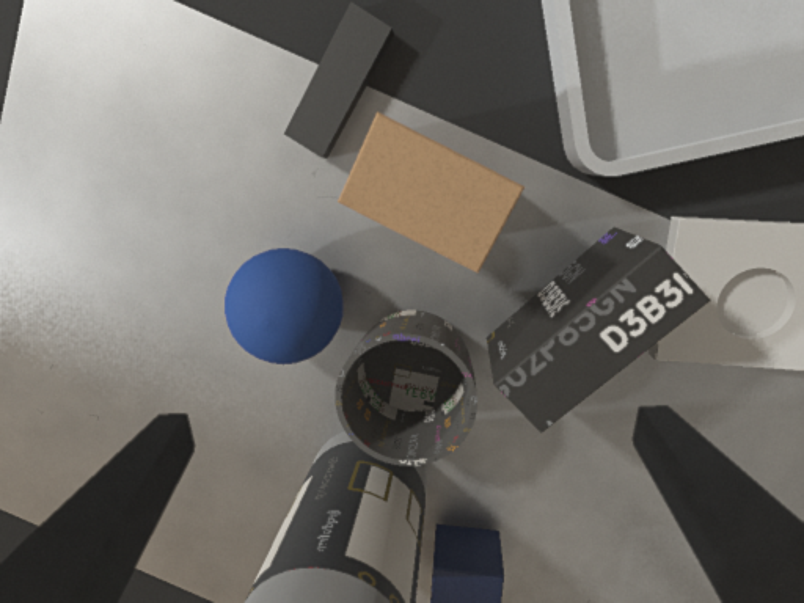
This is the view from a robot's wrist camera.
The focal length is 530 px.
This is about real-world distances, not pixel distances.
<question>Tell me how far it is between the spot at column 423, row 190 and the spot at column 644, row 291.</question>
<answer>~9.6 centimetres.</answer>
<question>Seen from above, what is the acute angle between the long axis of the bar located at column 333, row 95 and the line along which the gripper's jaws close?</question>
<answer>~58°.</answer>
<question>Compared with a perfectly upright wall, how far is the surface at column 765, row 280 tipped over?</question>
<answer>~89°.</answer>
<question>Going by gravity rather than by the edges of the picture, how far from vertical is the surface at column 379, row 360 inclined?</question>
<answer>~90°.</answer>
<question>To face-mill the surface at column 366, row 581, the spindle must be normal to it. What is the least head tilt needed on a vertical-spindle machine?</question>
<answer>~89°.</answer>
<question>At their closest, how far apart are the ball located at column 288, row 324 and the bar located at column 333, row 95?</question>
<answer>~4.6 centimetres.</answer>
